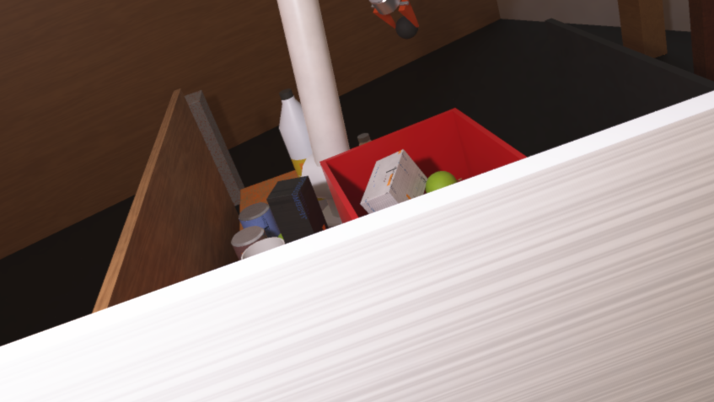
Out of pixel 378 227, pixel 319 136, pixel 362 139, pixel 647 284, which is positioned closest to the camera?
pixel 378 227

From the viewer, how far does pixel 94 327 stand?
377 millimetres

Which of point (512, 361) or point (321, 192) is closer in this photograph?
point (512, 361)

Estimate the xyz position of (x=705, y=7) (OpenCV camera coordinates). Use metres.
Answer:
(1.250, -0.696, 2.339)

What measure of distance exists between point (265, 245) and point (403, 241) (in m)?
0.99

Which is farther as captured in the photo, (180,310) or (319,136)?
(319,136)

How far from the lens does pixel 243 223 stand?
4.830ft

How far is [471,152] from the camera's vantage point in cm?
131.4

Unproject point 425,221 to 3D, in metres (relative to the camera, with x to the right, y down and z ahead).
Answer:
(0.039, 0.012, 0.378)

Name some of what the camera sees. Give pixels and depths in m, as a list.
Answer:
- box (393, 183): 1.133 m
- ball (405, 28): 1.606 m

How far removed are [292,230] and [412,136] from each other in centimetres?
30.8

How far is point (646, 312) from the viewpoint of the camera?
433 mm

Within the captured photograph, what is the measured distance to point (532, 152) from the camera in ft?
9.41

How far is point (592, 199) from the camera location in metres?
0.39

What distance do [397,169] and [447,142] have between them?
23.8cm

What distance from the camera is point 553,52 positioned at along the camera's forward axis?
73.80 inches

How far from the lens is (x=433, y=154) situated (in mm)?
1358

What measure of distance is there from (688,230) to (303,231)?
0.93m
